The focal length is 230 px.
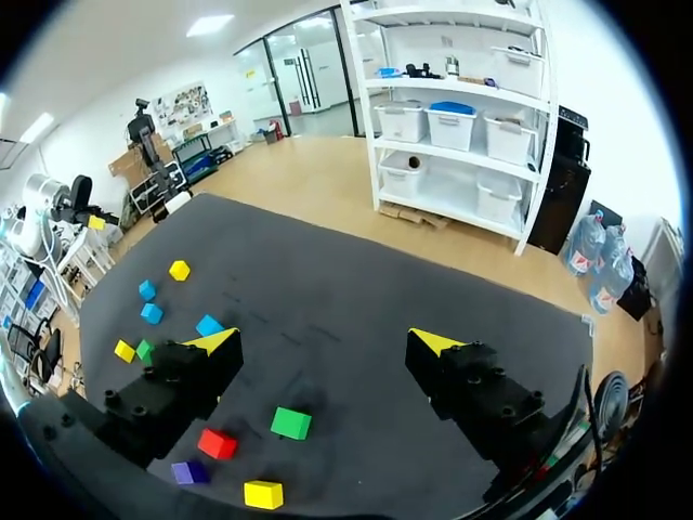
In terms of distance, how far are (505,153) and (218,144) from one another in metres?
4.170

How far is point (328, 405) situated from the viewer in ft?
0.702

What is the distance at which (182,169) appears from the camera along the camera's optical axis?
9.124 feet

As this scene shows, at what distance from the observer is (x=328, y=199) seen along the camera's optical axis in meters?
1.928

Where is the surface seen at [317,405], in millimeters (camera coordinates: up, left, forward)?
(-173, 16, 216)

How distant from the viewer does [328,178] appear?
2.236 meters

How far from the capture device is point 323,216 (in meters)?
1.770

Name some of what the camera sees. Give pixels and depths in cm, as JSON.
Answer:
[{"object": "green cube", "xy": [289, 424], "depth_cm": 17.9}]

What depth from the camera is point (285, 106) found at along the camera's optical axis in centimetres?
344.2

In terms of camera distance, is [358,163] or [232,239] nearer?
[232,239]

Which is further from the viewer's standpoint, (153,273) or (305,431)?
(153,273)

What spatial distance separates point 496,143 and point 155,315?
1.484m

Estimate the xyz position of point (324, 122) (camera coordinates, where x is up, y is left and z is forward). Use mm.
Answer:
(2126, 128, 3333)

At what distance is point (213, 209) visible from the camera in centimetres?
62.3

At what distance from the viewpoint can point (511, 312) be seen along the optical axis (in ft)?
0.783

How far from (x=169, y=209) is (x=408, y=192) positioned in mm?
2408

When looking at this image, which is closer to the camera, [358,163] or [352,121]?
[358,163]

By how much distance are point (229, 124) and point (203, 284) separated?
165.32 inches
